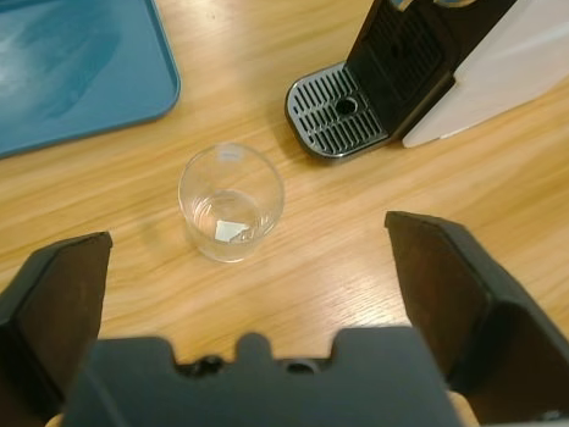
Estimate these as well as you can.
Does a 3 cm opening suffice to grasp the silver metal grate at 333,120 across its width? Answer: No.
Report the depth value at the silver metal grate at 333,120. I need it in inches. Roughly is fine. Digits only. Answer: 13
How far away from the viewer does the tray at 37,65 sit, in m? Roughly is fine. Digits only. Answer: 0.33
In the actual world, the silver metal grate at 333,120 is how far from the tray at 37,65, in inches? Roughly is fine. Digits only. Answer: 11
